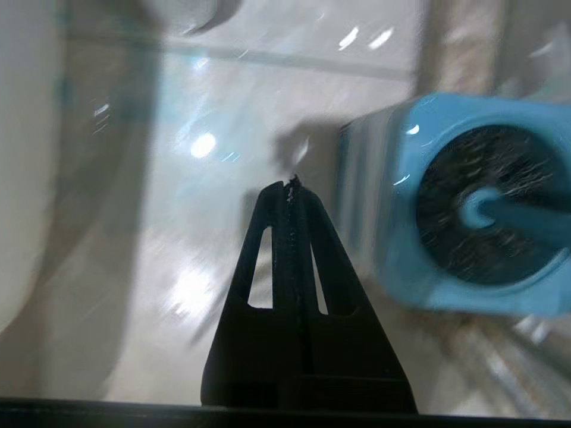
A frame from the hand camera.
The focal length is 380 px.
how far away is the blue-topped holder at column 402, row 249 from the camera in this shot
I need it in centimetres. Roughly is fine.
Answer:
19 centimeters
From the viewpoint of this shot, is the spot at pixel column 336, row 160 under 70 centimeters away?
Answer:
yes
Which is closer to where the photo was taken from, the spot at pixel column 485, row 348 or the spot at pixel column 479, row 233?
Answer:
the spot at pixel column 479, row 233
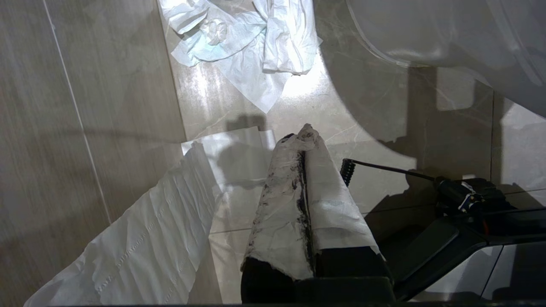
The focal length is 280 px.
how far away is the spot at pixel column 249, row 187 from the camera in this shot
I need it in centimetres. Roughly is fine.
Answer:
60 centimeters
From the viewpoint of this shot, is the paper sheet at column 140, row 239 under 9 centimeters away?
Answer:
no
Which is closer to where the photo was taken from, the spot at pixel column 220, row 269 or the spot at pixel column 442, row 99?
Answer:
the spot at pixel column 442, row 99
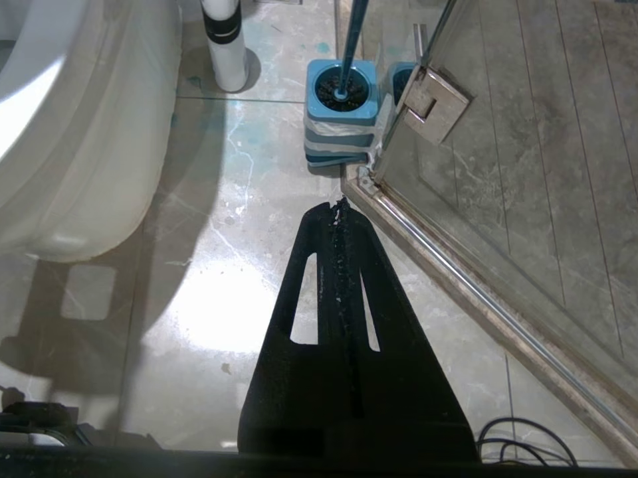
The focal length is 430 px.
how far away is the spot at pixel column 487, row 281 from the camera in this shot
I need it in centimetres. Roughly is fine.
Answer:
63 centimeters
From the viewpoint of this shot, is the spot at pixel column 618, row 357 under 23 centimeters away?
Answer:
no
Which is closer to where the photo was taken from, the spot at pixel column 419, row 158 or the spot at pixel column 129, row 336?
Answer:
the spot at pixel column 419, row 158
